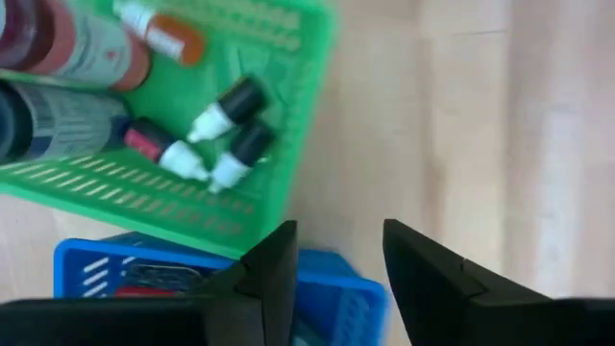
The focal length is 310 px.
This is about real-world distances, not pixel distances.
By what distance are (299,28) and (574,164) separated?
178mm

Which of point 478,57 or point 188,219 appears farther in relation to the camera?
point 478,57

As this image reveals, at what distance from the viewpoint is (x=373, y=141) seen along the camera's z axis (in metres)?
0.18

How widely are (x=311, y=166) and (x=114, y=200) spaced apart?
0.10 meters

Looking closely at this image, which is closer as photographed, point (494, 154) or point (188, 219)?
point (188, 219)

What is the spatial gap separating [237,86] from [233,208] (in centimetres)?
6.4

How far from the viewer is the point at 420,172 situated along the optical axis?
18.5cm

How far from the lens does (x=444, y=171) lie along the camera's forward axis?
0.18 meters

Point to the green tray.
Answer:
(270, 181)

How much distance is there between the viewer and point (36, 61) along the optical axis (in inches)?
4.45

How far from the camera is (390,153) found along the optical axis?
184 mm

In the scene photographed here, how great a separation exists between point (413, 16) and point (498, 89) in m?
0.06

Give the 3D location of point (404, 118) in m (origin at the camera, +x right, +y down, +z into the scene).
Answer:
(0.054, -0.033, 0.180)

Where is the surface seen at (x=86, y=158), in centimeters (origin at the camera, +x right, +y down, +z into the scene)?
(-12.2, -1.0, 16.9)

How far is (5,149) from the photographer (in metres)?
0.11

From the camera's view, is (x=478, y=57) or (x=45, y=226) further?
(x=45, y=226)

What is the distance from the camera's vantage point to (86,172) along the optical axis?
15.4 centimetres

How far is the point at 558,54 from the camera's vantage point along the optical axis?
17.2 cm
